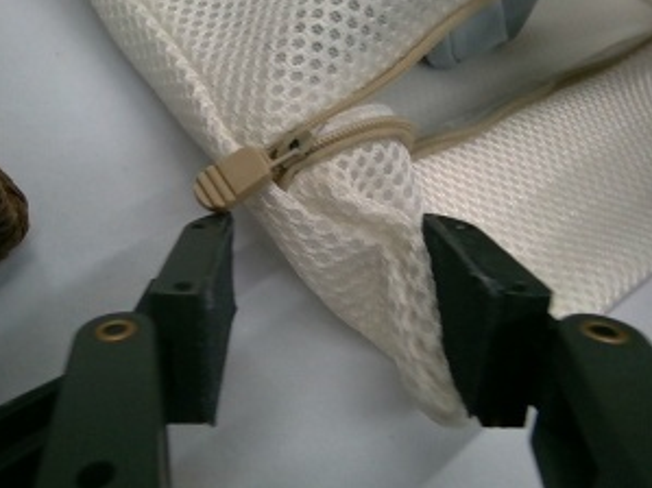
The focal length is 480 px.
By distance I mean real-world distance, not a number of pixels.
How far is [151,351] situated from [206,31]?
8.2cm

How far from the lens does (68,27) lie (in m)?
0.143

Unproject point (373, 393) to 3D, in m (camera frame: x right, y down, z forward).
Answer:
(0.011, 0.036, 0.116)

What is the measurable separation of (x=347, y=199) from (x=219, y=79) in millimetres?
40

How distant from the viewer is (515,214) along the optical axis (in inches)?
5.62

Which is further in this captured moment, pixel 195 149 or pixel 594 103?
pixel 594 103

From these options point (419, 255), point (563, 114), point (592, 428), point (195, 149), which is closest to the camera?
point (592, 428)

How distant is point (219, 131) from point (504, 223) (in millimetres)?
85

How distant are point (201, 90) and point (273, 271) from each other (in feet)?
0.158

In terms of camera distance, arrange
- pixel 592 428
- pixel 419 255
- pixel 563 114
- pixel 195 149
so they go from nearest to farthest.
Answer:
pixel 592 428, pixel 419 255, pixel 195 149, pixel 563 114

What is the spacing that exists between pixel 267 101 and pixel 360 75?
0.83 inches

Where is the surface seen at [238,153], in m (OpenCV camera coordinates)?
(-0.017, -0.017, 0.090)

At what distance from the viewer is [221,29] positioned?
0.362 feet

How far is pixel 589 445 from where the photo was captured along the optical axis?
2.20 inches

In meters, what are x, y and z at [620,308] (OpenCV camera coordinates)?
(0.085, 0.019, 0.147)

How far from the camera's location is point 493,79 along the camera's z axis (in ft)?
0.619

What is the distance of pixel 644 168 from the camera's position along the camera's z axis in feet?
0.604

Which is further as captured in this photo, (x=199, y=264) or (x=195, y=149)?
(x=195, y=149)

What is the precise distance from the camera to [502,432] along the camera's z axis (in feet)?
0.399

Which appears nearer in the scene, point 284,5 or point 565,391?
point 565,391

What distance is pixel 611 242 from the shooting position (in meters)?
0.156

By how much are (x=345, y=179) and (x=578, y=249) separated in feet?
0.286

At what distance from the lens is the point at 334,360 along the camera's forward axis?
0.383 feet
